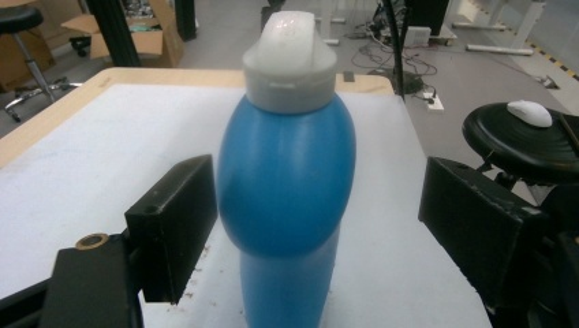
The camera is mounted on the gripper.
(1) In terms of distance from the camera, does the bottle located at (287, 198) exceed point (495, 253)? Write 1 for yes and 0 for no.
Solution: 1
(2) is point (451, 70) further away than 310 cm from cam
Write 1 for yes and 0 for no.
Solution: 0
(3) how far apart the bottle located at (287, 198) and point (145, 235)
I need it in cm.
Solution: 4.2 cm
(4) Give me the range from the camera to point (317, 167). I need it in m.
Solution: 0.096 m
